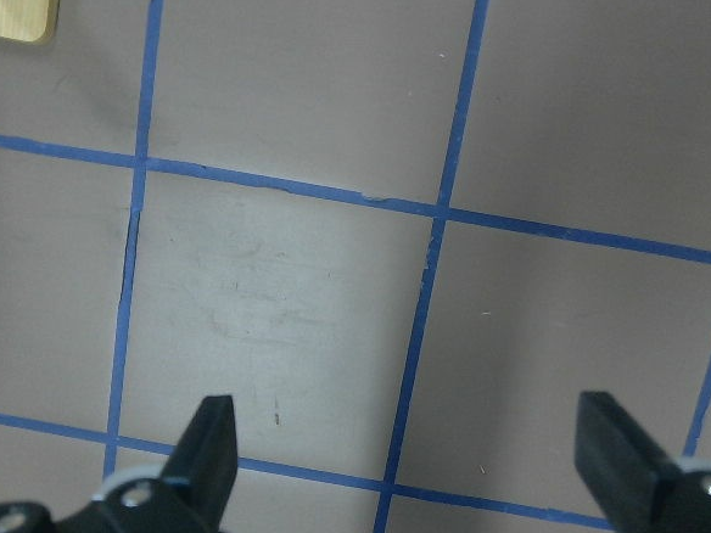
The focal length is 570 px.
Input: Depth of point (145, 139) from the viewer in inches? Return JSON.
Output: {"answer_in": 17.6}
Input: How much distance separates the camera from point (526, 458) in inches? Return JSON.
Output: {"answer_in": 18.6}
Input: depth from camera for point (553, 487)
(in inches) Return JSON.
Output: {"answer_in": 18.8}
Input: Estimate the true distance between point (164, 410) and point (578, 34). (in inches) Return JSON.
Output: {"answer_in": 17.4}
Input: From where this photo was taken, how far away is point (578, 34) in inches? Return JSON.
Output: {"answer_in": 16.4}
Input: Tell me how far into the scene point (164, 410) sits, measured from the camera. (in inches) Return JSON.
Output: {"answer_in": 19.0}
